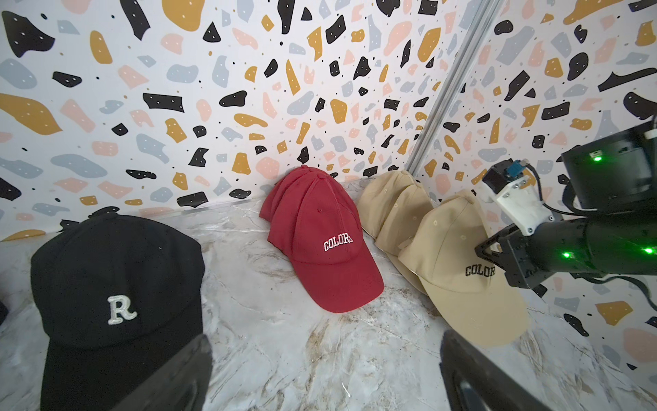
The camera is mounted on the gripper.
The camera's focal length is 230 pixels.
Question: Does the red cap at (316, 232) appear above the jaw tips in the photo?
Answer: Yes.

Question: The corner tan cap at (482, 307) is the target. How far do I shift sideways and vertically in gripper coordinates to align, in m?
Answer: Go 0.263 m to the right and 0.213 m down.

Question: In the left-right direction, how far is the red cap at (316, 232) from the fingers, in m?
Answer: Around 0.015 m to the left.

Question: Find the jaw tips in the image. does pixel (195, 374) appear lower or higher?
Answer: Pixel (195, 374) is lower in the image.

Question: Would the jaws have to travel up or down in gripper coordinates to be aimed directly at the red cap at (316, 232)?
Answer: To aim directly at the red cap at (316, 232), the end effector must shift, in its own frame, down.

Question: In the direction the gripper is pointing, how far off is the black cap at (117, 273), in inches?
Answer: That'd be 6.1 in.

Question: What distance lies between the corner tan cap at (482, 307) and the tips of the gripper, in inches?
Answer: It measures 15.7 in.

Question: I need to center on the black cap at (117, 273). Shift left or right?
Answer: It's left for the black cap at (117, 273).

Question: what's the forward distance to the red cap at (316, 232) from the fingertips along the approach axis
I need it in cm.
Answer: 28.7 cm forward.

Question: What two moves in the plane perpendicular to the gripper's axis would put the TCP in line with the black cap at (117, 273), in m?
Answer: The in-plane displacement from the gripper axis to the black cap at (117, 273) amounts to 0.251 m to the left and 0.097 m down.

